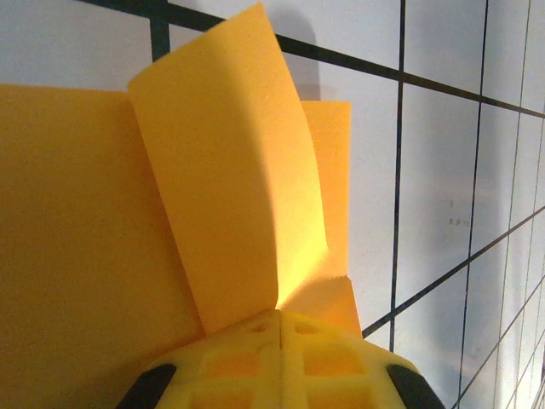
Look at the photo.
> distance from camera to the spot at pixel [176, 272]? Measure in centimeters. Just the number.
7.4
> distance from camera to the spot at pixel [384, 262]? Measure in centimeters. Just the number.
13.8
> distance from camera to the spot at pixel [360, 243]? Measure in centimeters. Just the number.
12.4
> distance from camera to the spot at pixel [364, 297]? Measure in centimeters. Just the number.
13.0
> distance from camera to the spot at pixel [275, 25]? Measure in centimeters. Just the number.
8.6
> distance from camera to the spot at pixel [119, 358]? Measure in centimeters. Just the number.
6.7
